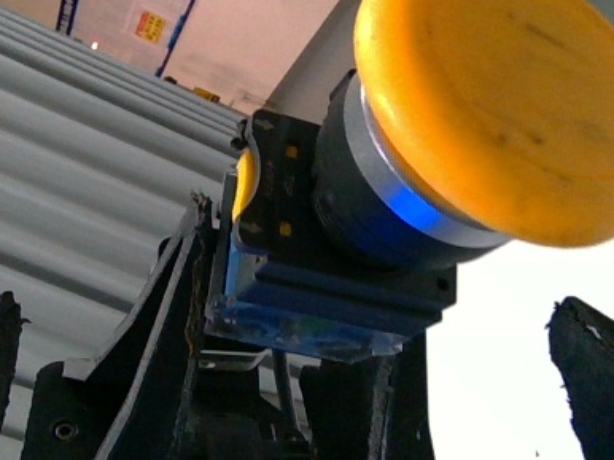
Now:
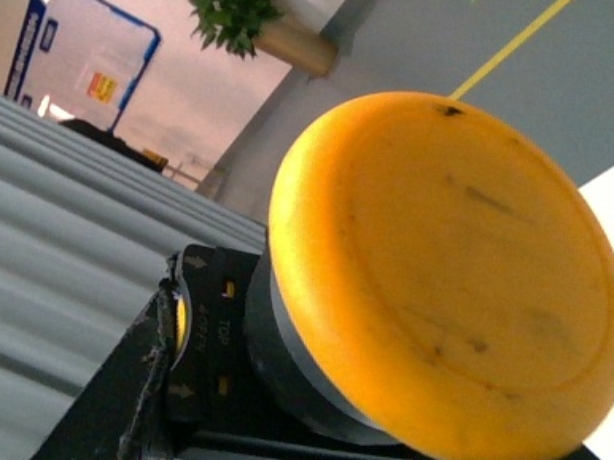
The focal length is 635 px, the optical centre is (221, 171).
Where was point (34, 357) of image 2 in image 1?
[104, 282]
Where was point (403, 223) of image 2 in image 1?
moved
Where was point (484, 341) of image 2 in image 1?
on the gripper
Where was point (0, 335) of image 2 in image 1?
[71, 261]
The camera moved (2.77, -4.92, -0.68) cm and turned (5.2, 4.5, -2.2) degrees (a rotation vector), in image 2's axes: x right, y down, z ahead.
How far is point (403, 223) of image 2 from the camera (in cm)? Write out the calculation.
Match in image 1: it moved, so can't triangulate
Estimated depth ≈ 6.0 cm
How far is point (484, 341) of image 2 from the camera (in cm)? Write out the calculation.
Match in image 1: it moves with the camera, so can't triangulate
Estimated depth ≈ 5.7 cm
